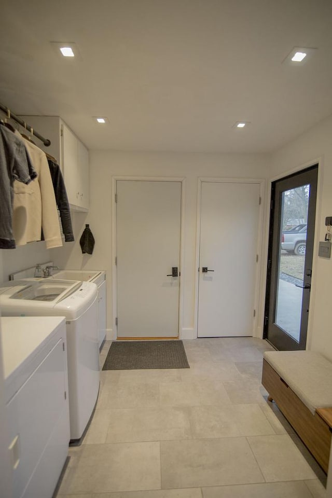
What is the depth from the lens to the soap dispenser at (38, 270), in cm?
239.1
